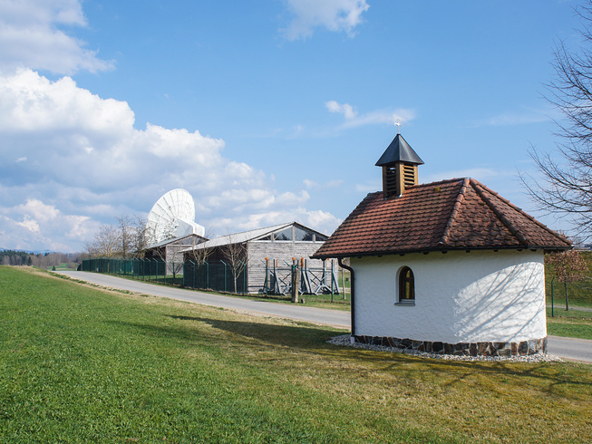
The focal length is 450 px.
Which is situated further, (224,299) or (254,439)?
(224,299)

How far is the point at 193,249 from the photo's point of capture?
38405mm

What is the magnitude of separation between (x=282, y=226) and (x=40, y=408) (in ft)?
91.6

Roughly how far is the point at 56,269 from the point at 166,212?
24.6m

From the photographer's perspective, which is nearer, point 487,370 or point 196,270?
point 487,370

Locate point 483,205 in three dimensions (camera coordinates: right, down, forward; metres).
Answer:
(4.70, -0.42, 11.10)

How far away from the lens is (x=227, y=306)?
22.3 metres

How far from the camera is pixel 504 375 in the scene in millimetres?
8621

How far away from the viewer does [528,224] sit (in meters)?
10.9

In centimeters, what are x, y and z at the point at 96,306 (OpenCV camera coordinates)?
(-690, 294, 1592)

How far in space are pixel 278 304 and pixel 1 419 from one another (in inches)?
772

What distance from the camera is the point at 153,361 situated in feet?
28.0

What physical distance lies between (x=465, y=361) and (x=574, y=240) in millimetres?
3439

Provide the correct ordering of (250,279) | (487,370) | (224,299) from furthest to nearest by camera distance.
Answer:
(250,279)
(224,299)
(487,370)

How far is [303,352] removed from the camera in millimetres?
10606

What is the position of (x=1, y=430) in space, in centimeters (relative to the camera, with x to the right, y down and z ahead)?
(-317, 225, 499)

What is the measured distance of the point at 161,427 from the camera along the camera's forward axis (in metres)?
5.39

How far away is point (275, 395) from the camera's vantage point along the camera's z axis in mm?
6864

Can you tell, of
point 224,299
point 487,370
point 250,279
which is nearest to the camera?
point 487,370

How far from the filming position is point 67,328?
11.1m

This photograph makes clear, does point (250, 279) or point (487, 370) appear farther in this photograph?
point (250, 279)

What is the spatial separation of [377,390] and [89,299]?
1428 centimetres

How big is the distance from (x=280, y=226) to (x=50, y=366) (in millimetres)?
26406
